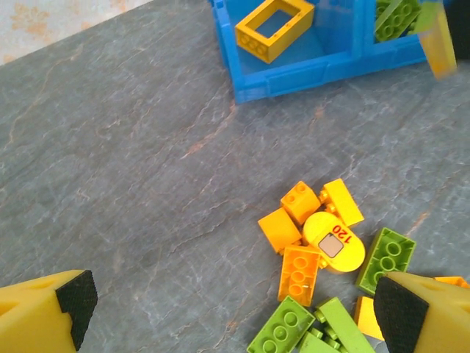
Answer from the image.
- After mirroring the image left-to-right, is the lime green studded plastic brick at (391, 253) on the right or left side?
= left
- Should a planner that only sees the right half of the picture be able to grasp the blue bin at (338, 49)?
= yes
